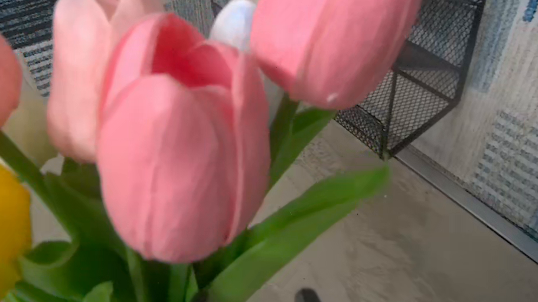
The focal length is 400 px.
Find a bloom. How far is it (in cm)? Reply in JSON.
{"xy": [183, 123], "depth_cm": 6.3}
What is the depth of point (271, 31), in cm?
8.4
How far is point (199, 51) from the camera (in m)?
0.076
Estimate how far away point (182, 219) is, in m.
0.070
